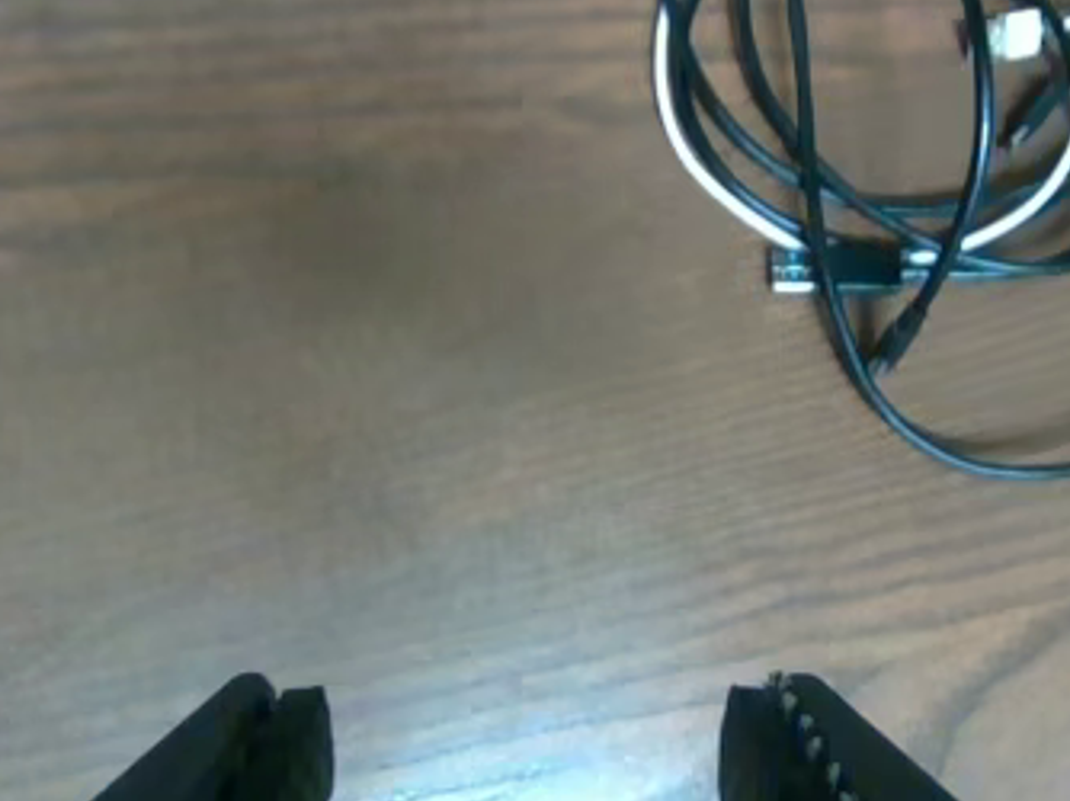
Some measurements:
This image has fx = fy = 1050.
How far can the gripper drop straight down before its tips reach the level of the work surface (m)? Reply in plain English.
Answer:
The tips are 0.204 metres up.
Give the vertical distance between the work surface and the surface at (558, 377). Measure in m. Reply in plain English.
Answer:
It's 0.000 metres up.
